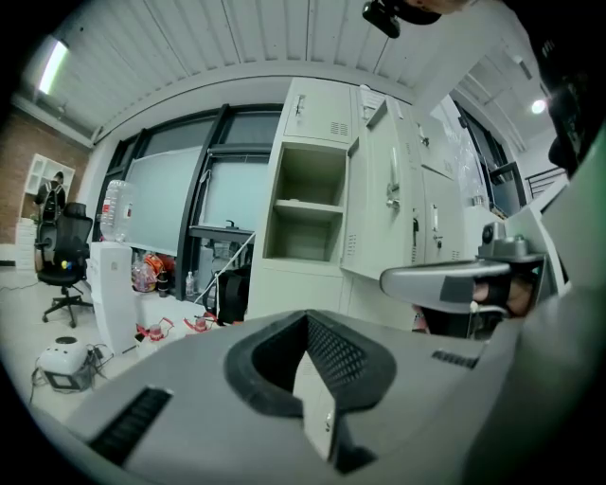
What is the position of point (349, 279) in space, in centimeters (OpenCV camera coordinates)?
(14.3, 12.0, 43.0)

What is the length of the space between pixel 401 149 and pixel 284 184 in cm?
69.6

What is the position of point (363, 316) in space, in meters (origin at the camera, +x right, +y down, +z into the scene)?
(0.196, 0.250, 0.424)

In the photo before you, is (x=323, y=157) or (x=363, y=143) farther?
(x=323, y=157)

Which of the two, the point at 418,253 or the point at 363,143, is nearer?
the point at 363,143

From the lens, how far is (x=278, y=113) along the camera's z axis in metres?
1.331

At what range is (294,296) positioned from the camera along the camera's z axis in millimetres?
422

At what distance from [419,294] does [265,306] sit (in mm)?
424

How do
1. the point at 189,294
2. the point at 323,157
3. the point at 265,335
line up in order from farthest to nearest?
the point at 189,294
the point at 323,157
the point at 265,335

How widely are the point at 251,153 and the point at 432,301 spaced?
153.6cm

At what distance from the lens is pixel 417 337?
0.058 m

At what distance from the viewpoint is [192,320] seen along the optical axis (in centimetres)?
81.8

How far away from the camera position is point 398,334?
6.5cm

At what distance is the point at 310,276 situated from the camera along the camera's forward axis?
1.402 ft

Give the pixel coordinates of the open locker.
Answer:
(308,213)

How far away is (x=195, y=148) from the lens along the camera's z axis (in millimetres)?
1226

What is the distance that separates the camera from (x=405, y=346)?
5.3cm

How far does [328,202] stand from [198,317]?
127.9 centimetres
